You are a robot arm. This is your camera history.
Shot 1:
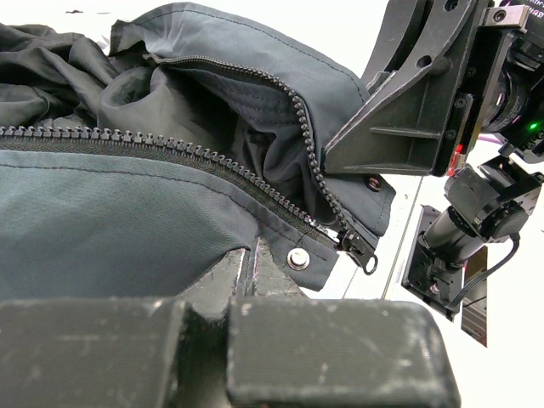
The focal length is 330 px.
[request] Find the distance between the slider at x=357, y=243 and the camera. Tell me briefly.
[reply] Measured from the camera, the slider at x=357, y=243 is 16.2 centimeters away.
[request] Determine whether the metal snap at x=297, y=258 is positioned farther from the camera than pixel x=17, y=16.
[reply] no
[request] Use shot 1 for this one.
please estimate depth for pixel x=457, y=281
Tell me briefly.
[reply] Pixel x=457, y=281 is at a depth of 42.2 centimeters.
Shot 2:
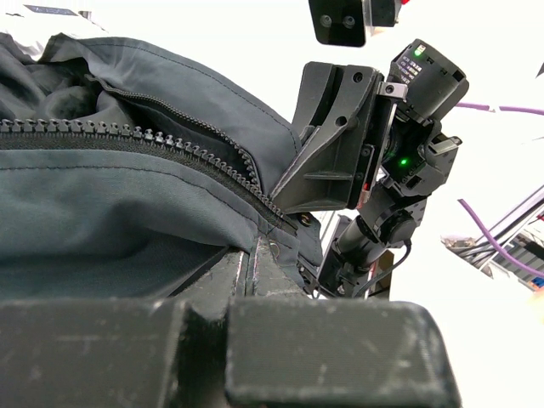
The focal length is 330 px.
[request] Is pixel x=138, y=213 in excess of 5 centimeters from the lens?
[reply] yes
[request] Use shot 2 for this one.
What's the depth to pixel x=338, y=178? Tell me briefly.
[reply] The estimated depth of pixel x=338, y=178 from the camera is 22.6 centimeters.
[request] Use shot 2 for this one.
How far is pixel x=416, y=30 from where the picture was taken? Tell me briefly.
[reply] The distance from the camera to pixel x=416, y=30 is 57.9 centimeters.
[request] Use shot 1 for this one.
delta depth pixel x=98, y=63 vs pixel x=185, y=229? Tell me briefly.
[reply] Relative to pixel x=185, y=229, pixel x=98, y=63 is further back by 17.0 centimeters.
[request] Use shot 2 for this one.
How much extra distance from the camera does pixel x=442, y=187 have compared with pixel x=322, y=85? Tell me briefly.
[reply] From the camera, pixel x=442, y=187 is more distant than pixel x=322, y=85 by 45.8 centimeters.
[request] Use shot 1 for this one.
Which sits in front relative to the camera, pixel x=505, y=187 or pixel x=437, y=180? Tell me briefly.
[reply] Between pixel x=505, y=187 and pixel x=437, y=180, the one more in the foreground is pixel x=505, y=187.
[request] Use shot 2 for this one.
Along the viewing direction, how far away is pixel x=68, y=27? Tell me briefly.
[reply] From the lens, pixel x=68, y=27 is about 67.0 centimeters away.
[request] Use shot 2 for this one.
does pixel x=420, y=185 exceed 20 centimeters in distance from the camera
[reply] yes
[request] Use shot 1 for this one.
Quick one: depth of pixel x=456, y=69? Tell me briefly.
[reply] Pixel x=456, y=69 sits 18.1 centimeters from the camera.
